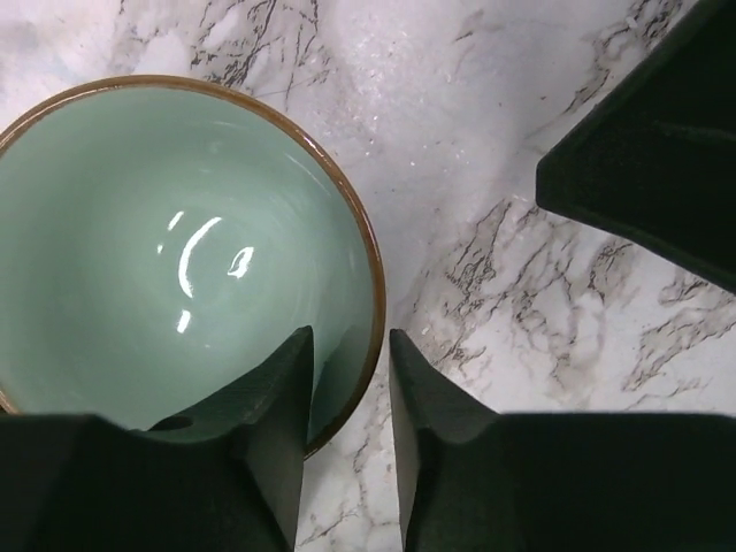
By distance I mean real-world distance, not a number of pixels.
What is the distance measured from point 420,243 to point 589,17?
0.105 m

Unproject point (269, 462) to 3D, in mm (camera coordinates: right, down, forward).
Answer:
(-18, 32, 78)

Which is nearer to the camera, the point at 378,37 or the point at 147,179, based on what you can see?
the point at 147,179

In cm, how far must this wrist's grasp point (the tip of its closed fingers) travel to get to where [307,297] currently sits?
2.8

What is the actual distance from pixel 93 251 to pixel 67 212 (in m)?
0.016

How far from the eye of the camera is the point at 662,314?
191 mm

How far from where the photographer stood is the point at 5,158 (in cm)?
11.6

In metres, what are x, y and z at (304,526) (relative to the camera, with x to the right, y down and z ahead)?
(-0.032, 0.116, 0.212)

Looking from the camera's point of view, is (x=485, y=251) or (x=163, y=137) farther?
(x=485, y=251)

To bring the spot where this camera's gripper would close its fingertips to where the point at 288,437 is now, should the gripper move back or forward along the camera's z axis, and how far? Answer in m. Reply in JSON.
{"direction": "back", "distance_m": 0.054}

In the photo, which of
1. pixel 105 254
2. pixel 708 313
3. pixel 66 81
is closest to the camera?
pixel 105 254

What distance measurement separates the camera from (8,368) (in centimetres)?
13.1

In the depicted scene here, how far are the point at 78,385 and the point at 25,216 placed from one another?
54 millimetres

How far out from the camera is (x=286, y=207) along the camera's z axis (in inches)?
6.23

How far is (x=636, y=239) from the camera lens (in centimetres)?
9.6

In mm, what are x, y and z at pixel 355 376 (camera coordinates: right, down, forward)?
(-5, 27, 130)

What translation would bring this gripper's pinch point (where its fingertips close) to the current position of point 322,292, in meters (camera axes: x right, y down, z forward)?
(-0.011, -0.015, 0.012)

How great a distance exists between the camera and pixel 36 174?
0.404 feet

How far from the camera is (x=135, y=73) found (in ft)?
0.558

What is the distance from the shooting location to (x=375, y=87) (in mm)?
172

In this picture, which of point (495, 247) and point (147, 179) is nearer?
point (147, 179)

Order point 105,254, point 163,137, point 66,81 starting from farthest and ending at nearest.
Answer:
point 66,81 > point 105,254 > point 163,137

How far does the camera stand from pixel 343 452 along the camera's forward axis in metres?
0.204

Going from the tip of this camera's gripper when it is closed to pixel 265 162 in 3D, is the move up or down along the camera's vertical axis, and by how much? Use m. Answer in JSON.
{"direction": "up", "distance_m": 0.055}

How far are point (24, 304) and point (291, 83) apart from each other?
0.383ft

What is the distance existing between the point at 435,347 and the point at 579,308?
6.3 cm

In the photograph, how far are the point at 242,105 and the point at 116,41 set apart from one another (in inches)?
3.75
